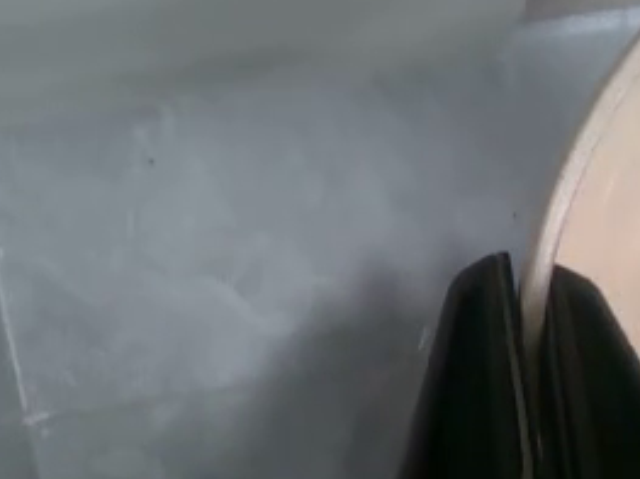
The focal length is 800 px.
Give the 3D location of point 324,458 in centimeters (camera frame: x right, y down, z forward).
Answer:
(0.4, 18.9, 67.8)

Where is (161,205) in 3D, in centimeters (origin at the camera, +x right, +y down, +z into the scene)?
(-12.8, -2.6, 70.3)

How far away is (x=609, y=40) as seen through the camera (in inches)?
26.55

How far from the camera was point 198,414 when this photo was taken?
69.3cm

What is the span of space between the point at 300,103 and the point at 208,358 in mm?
229

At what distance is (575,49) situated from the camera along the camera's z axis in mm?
673

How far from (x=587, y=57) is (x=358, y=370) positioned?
334mm

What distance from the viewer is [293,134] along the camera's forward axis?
27.35 inches

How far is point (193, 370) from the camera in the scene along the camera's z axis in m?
0.69

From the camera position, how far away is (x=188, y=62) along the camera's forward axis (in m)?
0.52

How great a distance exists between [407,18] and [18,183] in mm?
385

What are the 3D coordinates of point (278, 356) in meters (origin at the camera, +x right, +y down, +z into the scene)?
(-0.034, 0.100, 0.687)

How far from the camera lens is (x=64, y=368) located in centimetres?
70.6

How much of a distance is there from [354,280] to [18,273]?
10.95 inches

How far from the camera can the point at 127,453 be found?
0.70 meters

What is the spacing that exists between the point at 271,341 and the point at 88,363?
0.503ft

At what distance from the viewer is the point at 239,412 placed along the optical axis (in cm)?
68.8
